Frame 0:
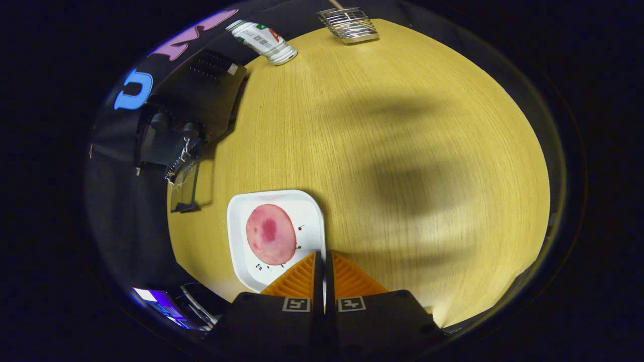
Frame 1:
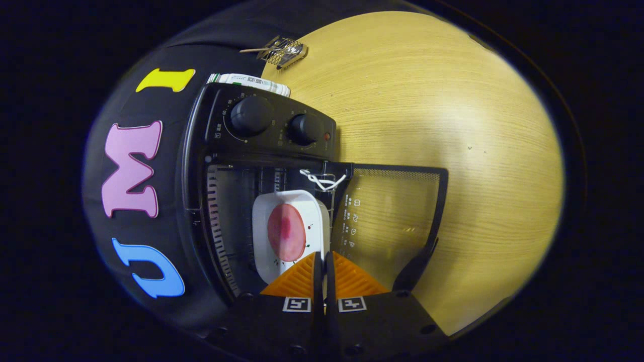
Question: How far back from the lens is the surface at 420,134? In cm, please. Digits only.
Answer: 16.6

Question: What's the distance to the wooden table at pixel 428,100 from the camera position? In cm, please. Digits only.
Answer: 14.8

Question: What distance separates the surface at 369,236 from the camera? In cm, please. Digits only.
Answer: 21.3

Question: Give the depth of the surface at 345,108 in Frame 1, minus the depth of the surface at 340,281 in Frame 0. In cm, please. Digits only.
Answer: 13.3

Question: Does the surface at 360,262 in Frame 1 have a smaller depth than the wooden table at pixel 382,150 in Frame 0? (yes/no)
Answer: no

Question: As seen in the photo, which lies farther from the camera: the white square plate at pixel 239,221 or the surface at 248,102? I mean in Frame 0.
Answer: surface at 248,102

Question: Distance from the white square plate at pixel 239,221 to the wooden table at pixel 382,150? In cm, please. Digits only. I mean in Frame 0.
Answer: 20.9

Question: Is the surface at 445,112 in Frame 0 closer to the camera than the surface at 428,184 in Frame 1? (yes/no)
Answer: yes

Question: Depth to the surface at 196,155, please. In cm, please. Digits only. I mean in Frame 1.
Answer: 9.5

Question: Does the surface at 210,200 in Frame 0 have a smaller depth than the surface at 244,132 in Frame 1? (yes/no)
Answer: no

